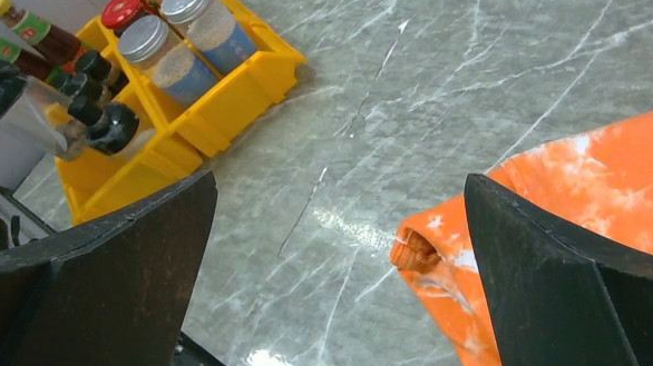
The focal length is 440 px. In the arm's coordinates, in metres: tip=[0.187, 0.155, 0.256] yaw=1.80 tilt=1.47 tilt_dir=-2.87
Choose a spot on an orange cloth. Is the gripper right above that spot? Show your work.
Orange cloth: at (623, 180)
Going straight down, the gripper lands at: (470, 314)
Gap right in the picture ≈ 0.126 m
Gap up in the picture ≈ 0.078 m
Picture right, in the arm's axes = (cos(yaw), sin(yaw)) = (cos(1.80), sin(1.80)) = (-0.227, 0.974)
Picture up, in the arm's axes = (-sin(yaw), cos(yaw)) = (-0.974, -0.227)
Move = gap right * picture right + gap up * picture up = 0.126 * (-0.227, 0.974) + 0.078 * (-0.974, -0.227) = (-0.105, 0.105) m
New position = tip + move = (0.187, 0.155) + (-0.105, 0.105) = (0.082, 0.260) m
Distance to move = sqrt((-0.105)^2 + 0.105^2) = 0.148 m
Lined up (within 0.02 m)? 0.148 >= 0.02, so no
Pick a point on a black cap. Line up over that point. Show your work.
Black cap: at (83, 109)
Going straight down, the gripper lands at: (470, 314)
Gap right in the picture ≈ -0.343 m
Gap up in the picture ≈ 0.195 m
Picture right, in the arm's axes = (cos(yaw), sin(yaw)) = (cos(1.80), sin(1.80)) = (-0.227, 0.974)
Picture up, in the arm's axes = (-sin(yaw), cos(yaw)) = (-0.974, -0.227)
Move = gap right * picture right + gap up * picture up = -0.343 * (-0.227, 0.974) + 0.195 * (-0.974, -0.227) = (-0.112, -0.378) m
New position = tip + move = (0.187, 0.155) + (-0.112, -0.378) = (0.075, -0.223) m
Distance to move = sqrt((-0.112)^2 + (-0.378)^2) = 0.394 m
Lined up before moving (within 0.02 m)? 0.394 >= 0.02, so no
